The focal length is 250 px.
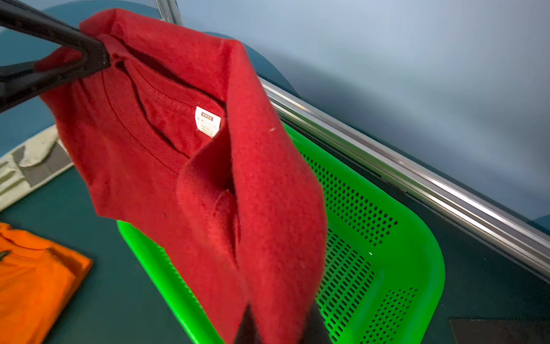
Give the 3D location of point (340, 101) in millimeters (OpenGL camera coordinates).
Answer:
(117, 118, -446)

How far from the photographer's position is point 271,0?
400mm

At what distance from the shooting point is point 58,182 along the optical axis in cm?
48.1

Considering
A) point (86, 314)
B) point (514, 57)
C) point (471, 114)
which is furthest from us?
point (86, 314)

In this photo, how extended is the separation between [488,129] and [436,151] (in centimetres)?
7.3

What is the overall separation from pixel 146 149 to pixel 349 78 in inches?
12.94

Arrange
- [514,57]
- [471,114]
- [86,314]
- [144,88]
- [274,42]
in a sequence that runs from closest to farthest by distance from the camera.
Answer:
[144,88] < [514,57] < [471,114] < [86,314] < [274,42]

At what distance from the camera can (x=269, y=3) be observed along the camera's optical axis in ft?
1.331

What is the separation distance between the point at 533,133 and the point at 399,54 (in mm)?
171

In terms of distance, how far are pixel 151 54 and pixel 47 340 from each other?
0.407 meters

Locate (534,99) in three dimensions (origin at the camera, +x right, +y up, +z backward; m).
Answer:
(0.274, 0.072, -0.267)

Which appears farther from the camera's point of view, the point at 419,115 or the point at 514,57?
the point at 419,115

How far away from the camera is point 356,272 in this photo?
0.379 m

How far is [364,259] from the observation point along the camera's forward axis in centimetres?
38.9

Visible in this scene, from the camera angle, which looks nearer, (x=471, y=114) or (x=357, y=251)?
(x=471, y=114)

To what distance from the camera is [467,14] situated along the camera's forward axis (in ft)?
0.855

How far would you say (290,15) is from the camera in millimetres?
395

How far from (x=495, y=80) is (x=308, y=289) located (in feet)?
1.102

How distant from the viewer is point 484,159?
1.125 feet

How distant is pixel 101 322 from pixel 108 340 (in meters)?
0.027

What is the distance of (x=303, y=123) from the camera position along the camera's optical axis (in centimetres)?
47.9

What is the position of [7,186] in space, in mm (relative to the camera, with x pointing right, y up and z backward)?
(-501, -25, -456)

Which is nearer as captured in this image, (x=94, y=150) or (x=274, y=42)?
(x=94, y=150)
